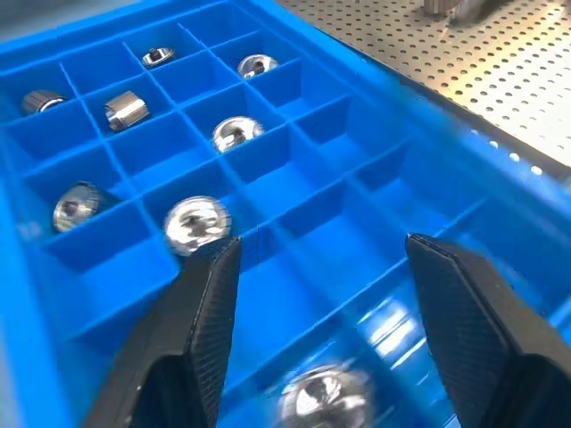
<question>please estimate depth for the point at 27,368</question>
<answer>4.9 inches</answer>
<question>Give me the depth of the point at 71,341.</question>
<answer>5.7 inches</answer>
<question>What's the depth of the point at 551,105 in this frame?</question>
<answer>13.4 inches</answer>
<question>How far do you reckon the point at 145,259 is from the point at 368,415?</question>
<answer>6.0 inches</answer>
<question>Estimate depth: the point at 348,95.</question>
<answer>10.0 inches</answer>
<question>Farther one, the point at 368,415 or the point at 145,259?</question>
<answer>the point at 145,259</answer>
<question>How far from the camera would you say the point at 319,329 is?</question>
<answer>6.5 inches</answer>
